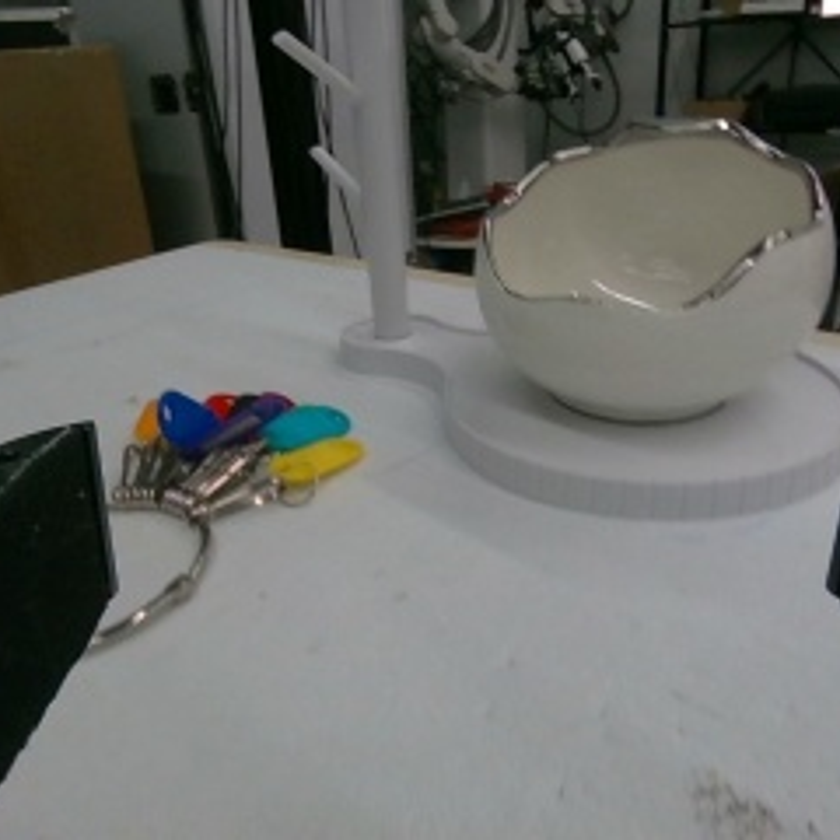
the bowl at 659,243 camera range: 34.3 centimetres
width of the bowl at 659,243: 12.1 centimetres
